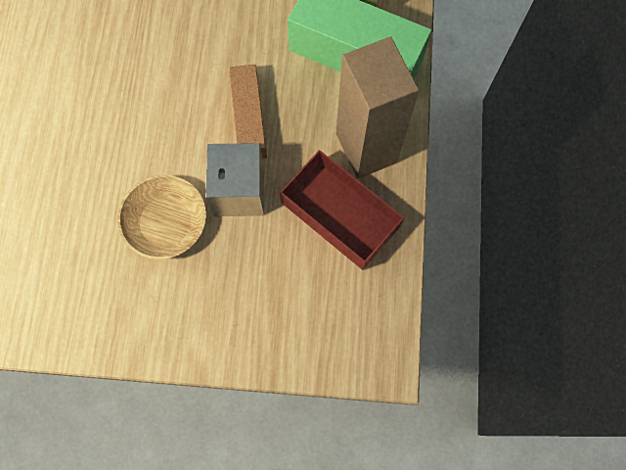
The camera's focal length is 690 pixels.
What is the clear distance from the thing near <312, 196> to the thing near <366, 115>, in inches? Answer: 0.5
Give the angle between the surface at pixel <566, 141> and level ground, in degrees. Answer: 90
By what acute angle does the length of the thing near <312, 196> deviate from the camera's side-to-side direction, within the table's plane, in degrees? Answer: 41
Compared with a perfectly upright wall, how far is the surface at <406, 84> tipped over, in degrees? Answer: 90
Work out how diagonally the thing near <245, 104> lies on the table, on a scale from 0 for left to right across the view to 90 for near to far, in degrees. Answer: 83
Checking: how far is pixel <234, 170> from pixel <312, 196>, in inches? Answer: 4.4
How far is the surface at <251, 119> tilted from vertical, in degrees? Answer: 90
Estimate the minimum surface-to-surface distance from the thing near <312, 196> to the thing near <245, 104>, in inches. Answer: 2.0
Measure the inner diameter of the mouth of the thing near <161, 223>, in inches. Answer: 3.8
